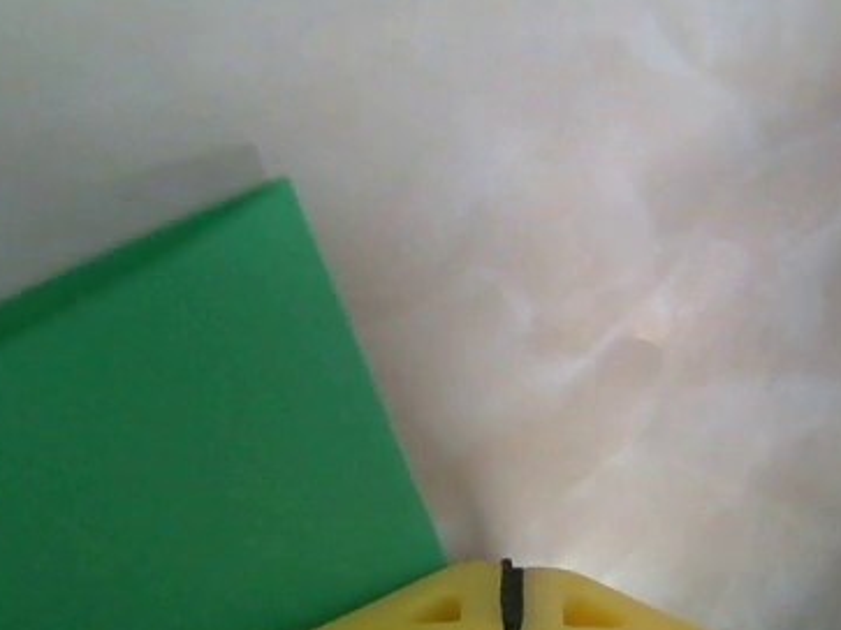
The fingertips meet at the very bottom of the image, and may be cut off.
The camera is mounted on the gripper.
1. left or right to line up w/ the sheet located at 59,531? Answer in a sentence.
Aligning the TCP with the sheet located at 59,531 requires a shift to the left.
